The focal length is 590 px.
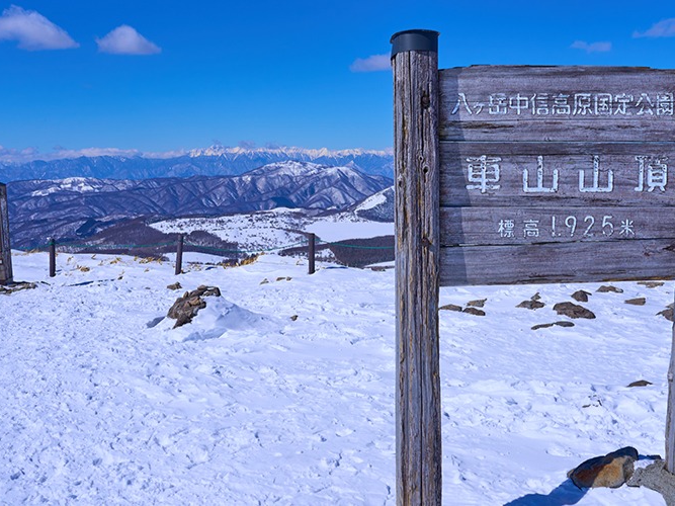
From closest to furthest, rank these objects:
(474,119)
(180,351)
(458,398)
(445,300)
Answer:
(474,119) → (458,398) → (180,351) → (445,300)

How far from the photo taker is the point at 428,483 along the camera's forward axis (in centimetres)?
368

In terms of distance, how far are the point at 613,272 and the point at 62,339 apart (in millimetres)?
8947

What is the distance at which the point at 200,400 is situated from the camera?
7.03 meters

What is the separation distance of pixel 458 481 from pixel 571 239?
2.27 m

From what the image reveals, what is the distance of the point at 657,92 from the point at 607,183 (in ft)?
2.20

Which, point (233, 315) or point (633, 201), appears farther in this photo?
point (233, 315)

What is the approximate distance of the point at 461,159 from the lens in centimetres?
359

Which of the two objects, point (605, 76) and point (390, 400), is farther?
point (390, 400)

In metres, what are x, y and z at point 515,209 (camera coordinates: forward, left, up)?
(3.70, -1.12, 0.27)

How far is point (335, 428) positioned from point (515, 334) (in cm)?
441

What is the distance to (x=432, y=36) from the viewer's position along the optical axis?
3367 millimetres

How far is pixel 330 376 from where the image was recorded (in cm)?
776

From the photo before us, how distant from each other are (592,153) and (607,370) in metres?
4.63

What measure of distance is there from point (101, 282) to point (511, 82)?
1419cm

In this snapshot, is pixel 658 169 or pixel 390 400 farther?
pixel 390 400

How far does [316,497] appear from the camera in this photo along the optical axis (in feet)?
15.3

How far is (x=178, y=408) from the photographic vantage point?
267 inches

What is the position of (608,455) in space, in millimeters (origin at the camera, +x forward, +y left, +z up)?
(4600, -2132, -1594)

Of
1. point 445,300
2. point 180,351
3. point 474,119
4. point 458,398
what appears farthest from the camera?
point 445,300

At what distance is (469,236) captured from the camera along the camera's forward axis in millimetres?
3656

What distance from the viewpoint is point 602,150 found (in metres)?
3.71

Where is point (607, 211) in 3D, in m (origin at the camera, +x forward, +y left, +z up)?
(3.78, -1.75, 0.27)
